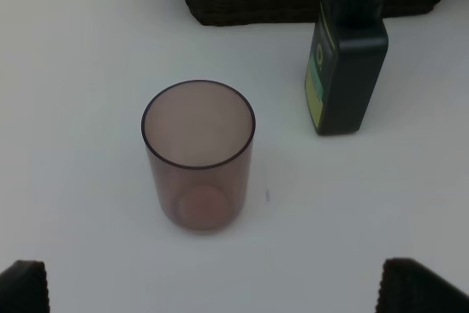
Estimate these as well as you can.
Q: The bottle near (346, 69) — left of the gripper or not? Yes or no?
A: No.
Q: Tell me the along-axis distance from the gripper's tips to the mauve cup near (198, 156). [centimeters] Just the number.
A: 24.7
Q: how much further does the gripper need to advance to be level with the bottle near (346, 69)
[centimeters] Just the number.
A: 24.4
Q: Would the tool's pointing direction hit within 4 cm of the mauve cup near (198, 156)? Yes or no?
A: No.
